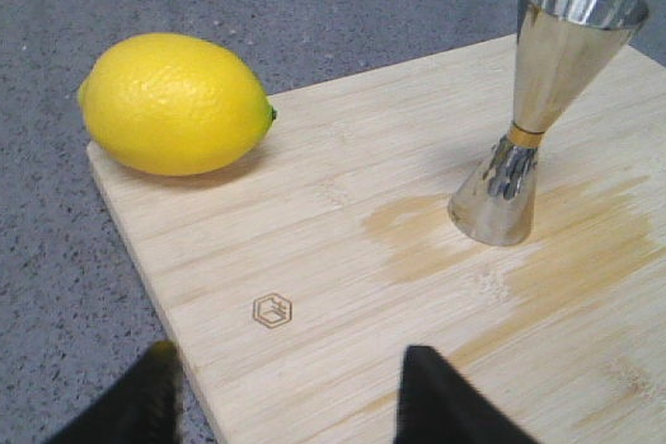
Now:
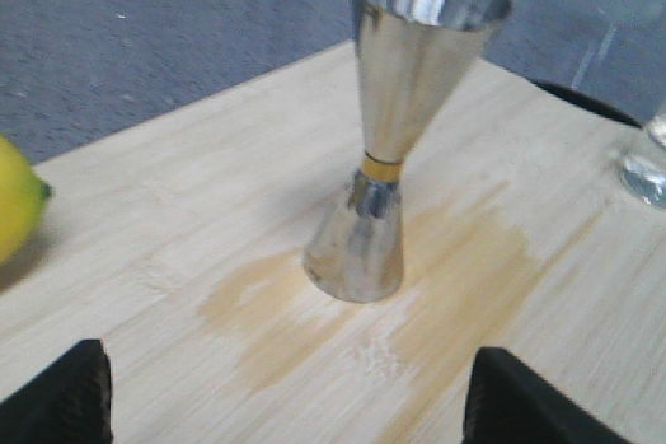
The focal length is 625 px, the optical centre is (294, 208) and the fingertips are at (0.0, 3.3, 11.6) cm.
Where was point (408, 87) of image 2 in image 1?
[553, 71]
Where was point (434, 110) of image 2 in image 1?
[574, 93]
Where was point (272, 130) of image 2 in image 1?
[444, 98]
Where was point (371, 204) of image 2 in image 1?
[510, 164]
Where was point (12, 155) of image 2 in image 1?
[256, 85]
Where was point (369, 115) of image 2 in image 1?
[520, 92]
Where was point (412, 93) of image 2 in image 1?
[556, 77]
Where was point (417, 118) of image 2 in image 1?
[558, 99]
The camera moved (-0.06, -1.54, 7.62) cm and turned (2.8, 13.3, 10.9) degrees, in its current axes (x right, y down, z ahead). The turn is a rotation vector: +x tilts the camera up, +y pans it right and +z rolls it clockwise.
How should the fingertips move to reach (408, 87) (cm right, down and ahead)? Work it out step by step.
In image 1: (553, 71)
Lens distortion: small, but the parallax is too slight for a reliable depth
Depth by eye ≈ 17.9 cm
Right of the camera = (x - centre x) · depth / focal length = (408 - 294) · 17.9 / 625 = 3.3 cm
Down from the camera = (y - centre y) · depth / focal length = (87 - 208) · 17.9 / 625 = -3.5 cm
From the fingertips = (right, down, depth) - fingertips = (3.3, -3.5, 17.9) - (0.0, 3.3, 11.6) = (3.3, -6.8, 6.3) cm
Between the fingers? no
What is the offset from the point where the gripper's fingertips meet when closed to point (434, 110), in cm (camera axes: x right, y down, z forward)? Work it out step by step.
In image 1: (574, 93)
Lens distortion: too large to triangulate
Depth by eye ≈ 19.1 cm
Right of the camera = (x - centre x) · depth / focal length = (434 - 294) · 19.1 / 625 = 4.3 cm
Down from the camera = (y - centre y) · depth / focal length = (110 - 208) · 19.1 / 625 = -3.0 cm
From the fingertips = (right, down, depth) - fingertips = (4.3, -3.0, 19.1) - (0.0, 3.3, 11.6) = (4.3, -6.3, 7.5) cm
Between the fingers? no
